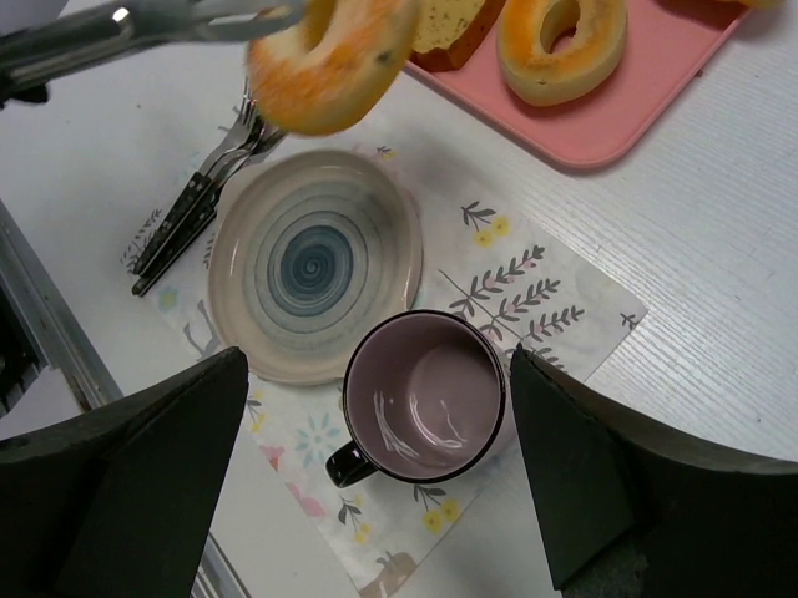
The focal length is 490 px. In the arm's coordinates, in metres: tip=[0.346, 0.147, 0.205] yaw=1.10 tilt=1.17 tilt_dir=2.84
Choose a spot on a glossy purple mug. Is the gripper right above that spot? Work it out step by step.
Glossy purple mug: at (428, 405)
Where the gripper would land: (495, 399)
Gap right in the picture ~ -0.046 m
Gap up in the picture ~ -0.003 m
Picture right, in the arm's axes = (cos(yaw), sin(yaw)) = (cos(1.10), sin(1.10)) = (0.454, 0.891)
Picture up, in the arm's axes = (-sin(yaw), cos(yaw)) = (-0.891, 0.454)
Move = gap right * picture right + gap up * picture up = -0.046 * (0.454, 0.891) + (-0.003) * (-0.891, 0.454) = (-0.018, -0.042) m
Target = tip + move = (0.346, 0.147) + (-0.018, -0.042) = (0.328, 0.105) m
Length of the move = sqrt((-0.018)**2 + (-0.042)**2) = 0.046 m
Lined up (within 0.02 m)? 0.046 >= 0.02, so no
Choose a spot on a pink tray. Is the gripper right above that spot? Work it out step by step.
Pink tray: at (589, 131)
Where the gripper would land: (495, 399)
Gap right in the picture ~ 0.071 m
Gap up in the picture ~ 0.175 m
Picture right, in the arm's axes = (cos(yaw), sin(yaw)) = (cos(1.10), sin(1.10)) = (0.454, 0.891)
Picture up, in the arm's axes = (-sin(yaw), cos(yaw)) = (-0.891, 0.454)
Move = gap right * picture right + gap up * picture up = 0.071 * (0.454, 0.891) + 0.175 * (-0.891, 0.454) = (-0.124, 0.143) m
Target = tip + move = (0.346, 0.147) + (-0.124, 0.143) = (0.222, 0.290) m
Length of the move = sqrt((-0.124)**2 + 0.143**2) = 0.189 m
Lined up (within 0.02 m)? 0.189 >= 0.02, so no
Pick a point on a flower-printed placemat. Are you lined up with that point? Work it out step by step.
Flower-printed placemat: at (496, 270)
Where the gripper would land: (495, 399)
Gap right in the picture ~ 0.003 m
Gap up in the picture ~ 0.087 m
Picture right, in the arm's axes = (cos(yaw), sin(yaw)) = (cos(1.10), sin(1.10)) = (0.454, 0.891)
Picture up, in the arm's axes = (-sin(yaw), cos(yaw)) = (-0.891, 0.454)
Move = gap right * picture right + gap up * picture up = 0.003 * (0.454, 0.891) + 0.087 * (-0.891, 0.454) = (-0.076, 0.042) m
Target = tip + move = (0.346, 0.147) + (-0.076, 0.042) = (0.270, 0.189) m
Length of the move = sqrt((-0.076)**2 + 0.042**2) = 0.087 m
Lined up (within 0.02 m)? 0.087 >= 0.02, so no
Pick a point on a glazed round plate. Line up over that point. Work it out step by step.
Glazed round plate: at (317, 256)
Where the gripper would land: (495, 399)
Gap right in the picture ~ -0.135 m
Gap up in the picture ~ 0.114 m
Picture right, in the arm's axes = (cos(yaw), sin(yaw)) = (cos(1.10), sin(1.10)) = (0.454, 0.891)
Picture up, in the arm's axes = (-sin(yaw), cos(yaw)) = (-0.891, 0.454)
Move = gap right * picture right + gap up * picture up = -0.135 * (0.454, 0.891) + 0.114 * (-0.891, 0.454) = (-0.163, -0.069) m
Target = tip + move = (0.346, 0.147) + (-0.163, -0.069) = (0.183, 0.078) m
Length of the move = sqrt((-0.163)**2 + (-0.069)**2) = 0.177 m
Lined up already (within 0.02 m)? 0.177 >= 0.02, so no
